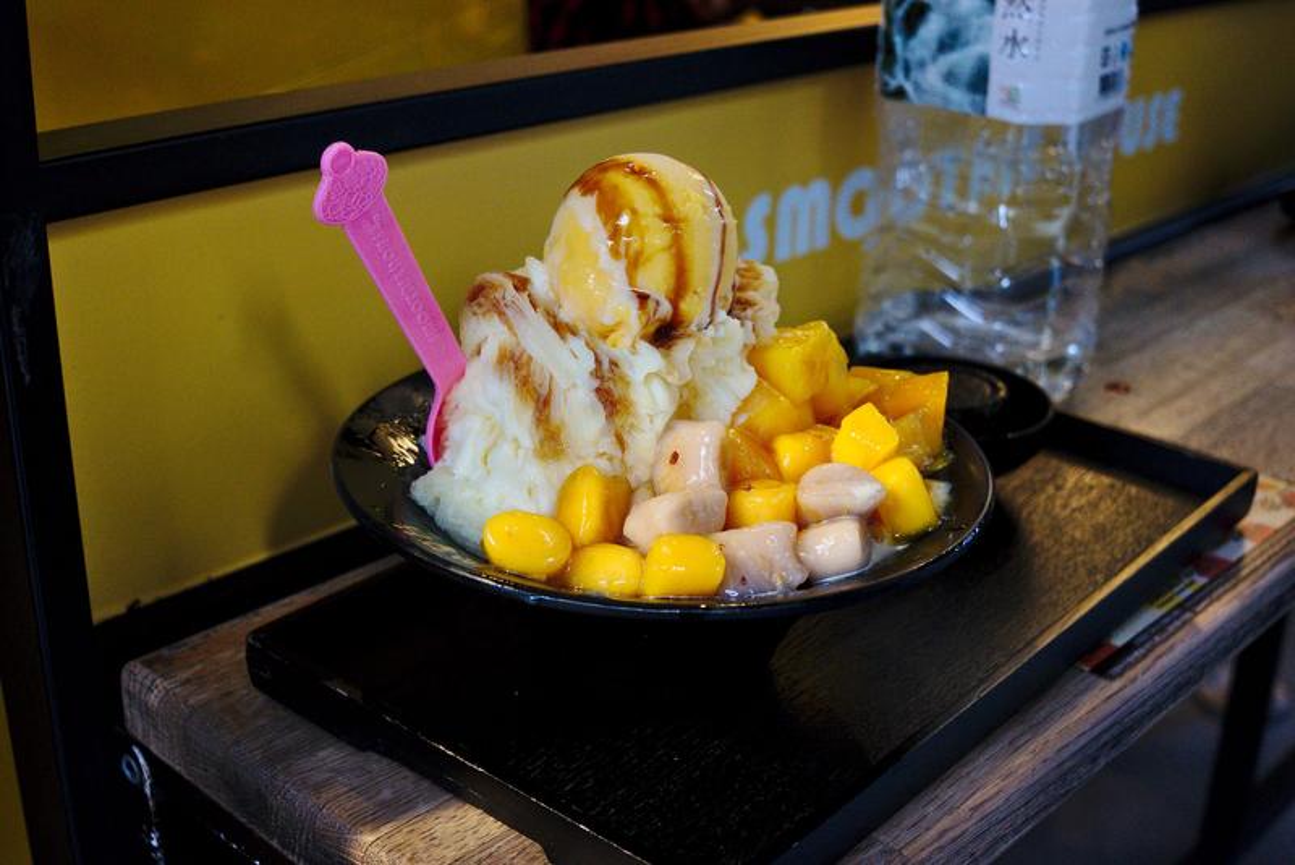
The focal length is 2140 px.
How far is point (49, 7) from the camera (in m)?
0.805
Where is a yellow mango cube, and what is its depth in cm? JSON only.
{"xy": [797, 358], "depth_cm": 77.2}
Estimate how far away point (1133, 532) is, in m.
0.877
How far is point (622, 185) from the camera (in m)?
0.741
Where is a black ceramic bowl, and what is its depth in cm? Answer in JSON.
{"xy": [424, 543], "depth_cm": 70.9}
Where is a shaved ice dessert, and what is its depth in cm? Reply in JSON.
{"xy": [669, 412], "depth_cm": 75.2}
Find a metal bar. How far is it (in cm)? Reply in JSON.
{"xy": [423, 119], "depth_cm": 86.3}
